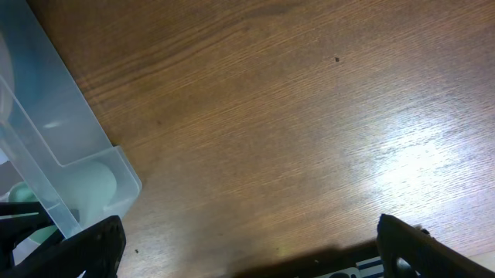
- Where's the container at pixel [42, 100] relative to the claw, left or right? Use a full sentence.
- Relative to the gripper, the container is on the left.
